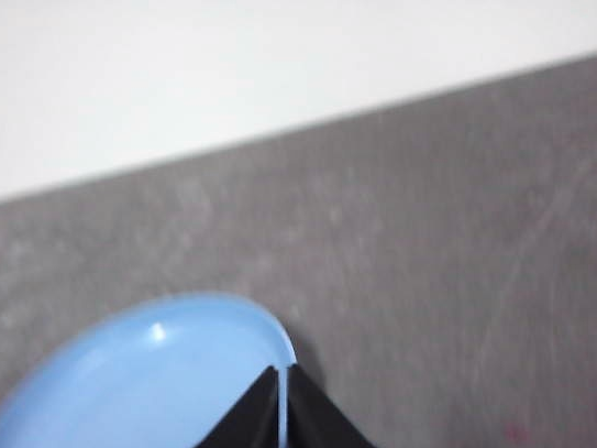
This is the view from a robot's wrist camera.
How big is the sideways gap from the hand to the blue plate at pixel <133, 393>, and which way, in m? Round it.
0.10 meters left
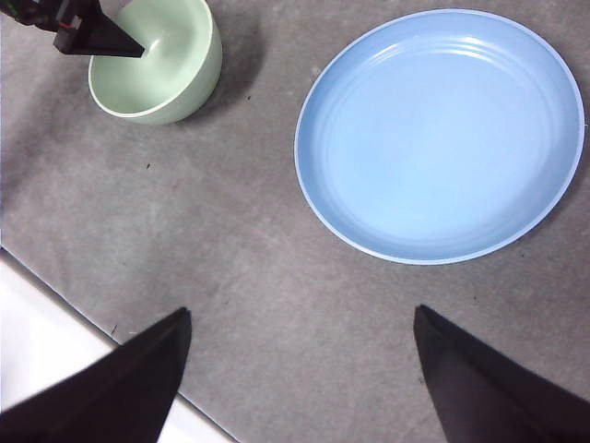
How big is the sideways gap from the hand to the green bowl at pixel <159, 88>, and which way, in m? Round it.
0.15 meters left
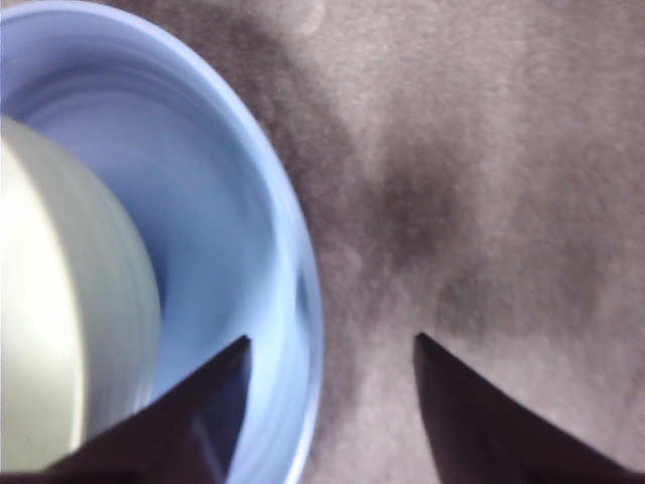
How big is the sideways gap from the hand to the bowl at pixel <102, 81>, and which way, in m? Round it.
0.08 meters left
